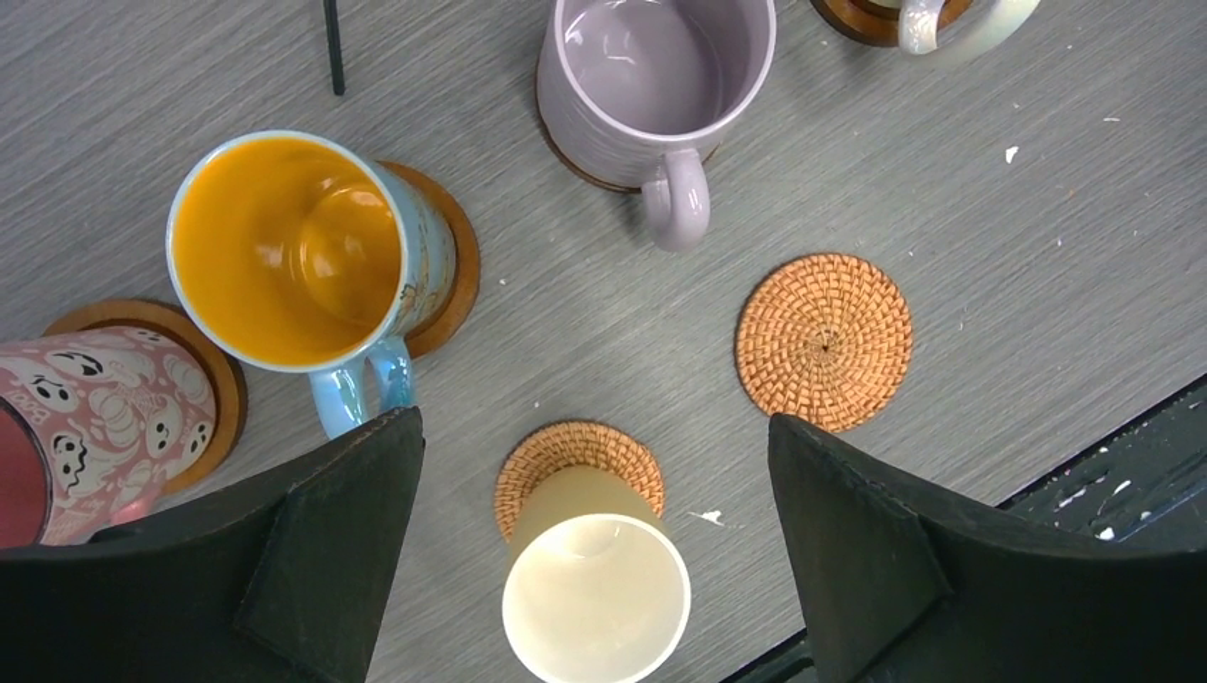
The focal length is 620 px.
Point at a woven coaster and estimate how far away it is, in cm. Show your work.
Position in the image: (823, 347)
Edges: (741, 315), (907, 363)
Apparent span = √((907 - 741)² + (363 - 315)²) = 173 px
Actual span ≈ 10.7 cm
Depth = focal length × actual span / apparent span = 620 × 10.7 / 173 = 38.3 cm
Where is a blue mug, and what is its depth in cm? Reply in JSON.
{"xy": [312, 255], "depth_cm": 32.0}
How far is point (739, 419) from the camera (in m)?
0.37
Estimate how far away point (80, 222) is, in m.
0.32
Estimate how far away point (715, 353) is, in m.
0.36
